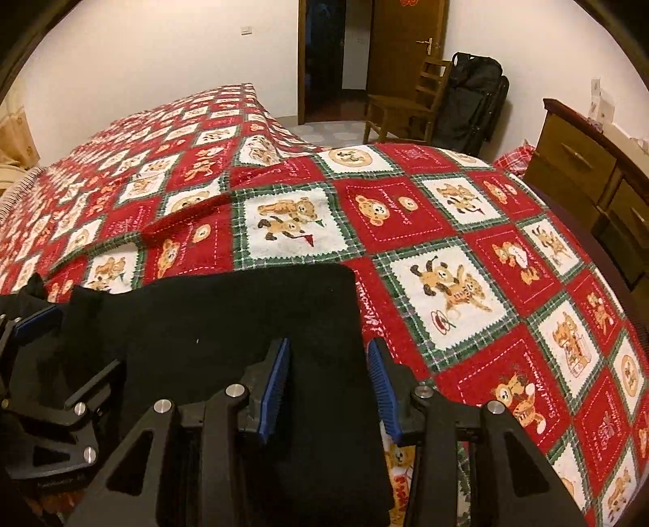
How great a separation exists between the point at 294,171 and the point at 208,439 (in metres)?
0.236

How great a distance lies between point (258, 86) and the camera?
63.52 inches

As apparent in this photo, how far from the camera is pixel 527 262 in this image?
0.594 ft

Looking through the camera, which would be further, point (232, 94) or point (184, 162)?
point (232, 94)

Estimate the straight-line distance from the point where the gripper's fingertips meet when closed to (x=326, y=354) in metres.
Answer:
0.017

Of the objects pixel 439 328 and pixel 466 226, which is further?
pixel 466 226

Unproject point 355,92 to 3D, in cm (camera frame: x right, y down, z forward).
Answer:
(44.8, -297.3, 313.5)

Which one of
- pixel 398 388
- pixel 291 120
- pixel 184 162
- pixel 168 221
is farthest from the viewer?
pixel 291 120

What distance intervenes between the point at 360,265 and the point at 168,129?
0.621 metres

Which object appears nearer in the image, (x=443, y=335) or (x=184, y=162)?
(x=443, y=335)

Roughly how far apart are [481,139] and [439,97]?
42.6 cm

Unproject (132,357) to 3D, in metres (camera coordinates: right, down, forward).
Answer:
(-0.108, 0.044, 0.102)

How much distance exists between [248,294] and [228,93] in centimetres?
94.2

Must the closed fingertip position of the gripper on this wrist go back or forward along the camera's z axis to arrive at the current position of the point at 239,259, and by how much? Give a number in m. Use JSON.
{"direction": "forward", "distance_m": 0.031}

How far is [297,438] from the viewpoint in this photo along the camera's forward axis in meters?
0.089

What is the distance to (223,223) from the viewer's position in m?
0.180

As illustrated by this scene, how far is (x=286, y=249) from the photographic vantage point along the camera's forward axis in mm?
170

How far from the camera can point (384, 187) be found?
0.233 m

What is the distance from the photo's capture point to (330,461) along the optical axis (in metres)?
0.084

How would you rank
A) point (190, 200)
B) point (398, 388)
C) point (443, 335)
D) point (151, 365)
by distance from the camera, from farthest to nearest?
point (190, 200), point (443, 335), point (151, 365), point (398, 388)

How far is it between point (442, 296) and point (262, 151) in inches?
11.55

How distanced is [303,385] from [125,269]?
194 millimetres

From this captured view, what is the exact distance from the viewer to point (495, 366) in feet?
0.404

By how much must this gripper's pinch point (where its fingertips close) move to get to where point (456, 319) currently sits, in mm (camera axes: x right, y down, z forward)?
(83, -10, 16)

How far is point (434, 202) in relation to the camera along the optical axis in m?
0.225

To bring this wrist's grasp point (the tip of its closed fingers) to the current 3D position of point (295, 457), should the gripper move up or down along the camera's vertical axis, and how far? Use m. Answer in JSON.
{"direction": "down", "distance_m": 0.038}

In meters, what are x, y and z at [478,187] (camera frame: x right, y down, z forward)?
(0.187, -0.113, 0.251)
